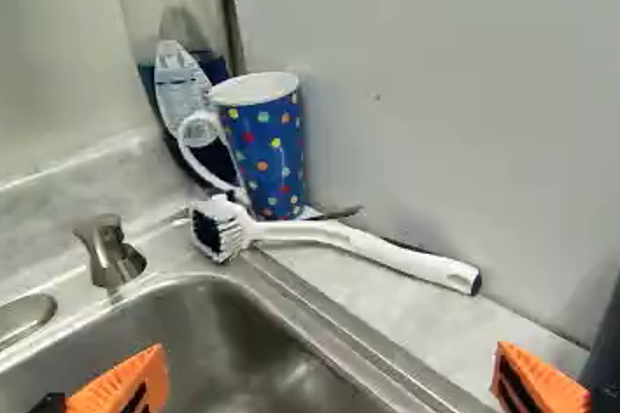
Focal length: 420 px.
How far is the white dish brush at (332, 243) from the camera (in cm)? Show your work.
Real size ≈ 26.0 cm
Edge pixels: (191, 225), (458, 260)
Size in the image = √((458 − 191)² + (260 − 225)²) = 269 px
Depth = focal length × real size / size in the image = 420 × 26.0 / 269 = 40.6 cm
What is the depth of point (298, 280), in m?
0.396
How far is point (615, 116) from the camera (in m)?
0.231
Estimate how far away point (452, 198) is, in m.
0.344
